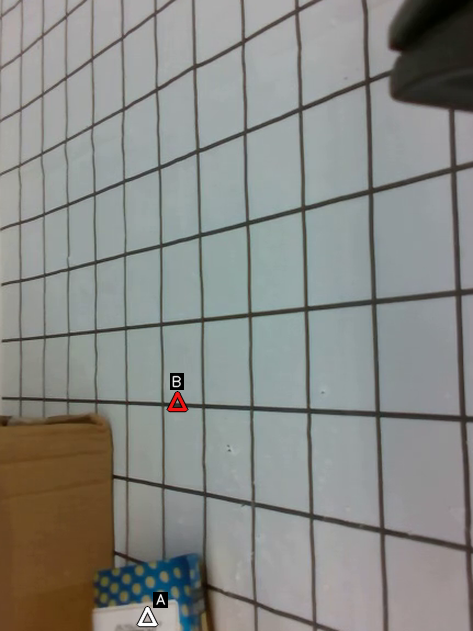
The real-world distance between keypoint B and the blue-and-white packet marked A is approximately 0.112 m.
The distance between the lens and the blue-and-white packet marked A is 0.327 m.
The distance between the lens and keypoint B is 0.382 m.
